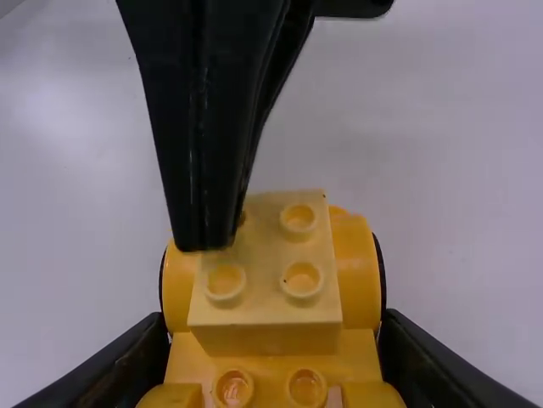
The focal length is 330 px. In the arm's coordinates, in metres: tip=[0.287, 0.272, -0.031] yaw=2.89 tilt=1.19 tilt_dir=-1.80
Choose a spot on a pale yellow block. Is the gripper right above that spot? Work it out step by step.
Pale yellow block: pixel (266, 297)
Where the gripper would land: (275, 330)
Error right in the picture ≈ 0.000 m
Error up in the picture ≈ -0.003 m
Picture right, in the arm's axes = (cos(yaw), sin(yaw)) = (cos(2.89), sin(2.89)) = (-0.969, 0.249)
Picture up, in the arm's axes = (-sin(yaw), cos(yaw)) = (-0.249, -0.969)
Move = error right · picture right + error up · picture up = 0.000 · (-0.969, 0.249) + (-0.003) · (-0.249, -0.969) = (0.001, 0.003) m
Target = tip + move = (0.287, 0.272) + (0.001, 0.003) = (0.288, 0.275) m
Distance to move = √(0.001² + 0.003²) = 0.003 m
Lined up (within 0.02 m)? 0.003 < 0.02, so yes
